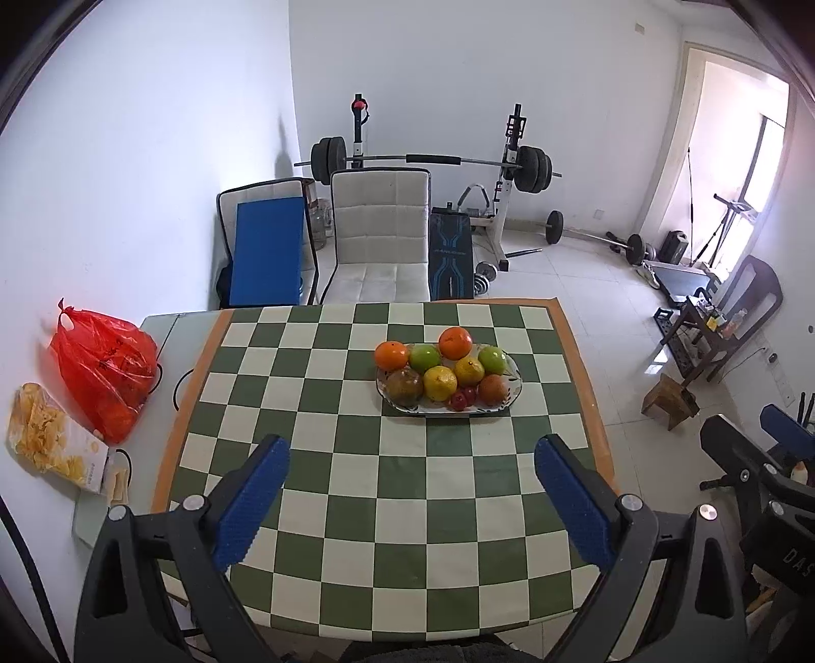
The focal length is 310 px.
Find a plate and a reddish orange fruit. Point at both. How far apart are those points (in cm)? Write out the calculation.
Plate: pixel (428, 408), depth ≈ 54.8 cm
Reddish orange fruit: pixel (454, 341), depth ≈ 57.6 cm
Gap in the image plane ≈ 12.8 cm
Depth gap = 57.6 - 54.8 = 2.8 cm
Total distance = √(gap in the image plane² + depth gap²) = √(12.8² + 2.8²) = 13.1 cm
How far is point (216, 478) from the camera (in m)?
0.45
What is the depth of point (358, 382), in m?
0.60
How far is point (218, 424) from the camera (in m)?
0.52
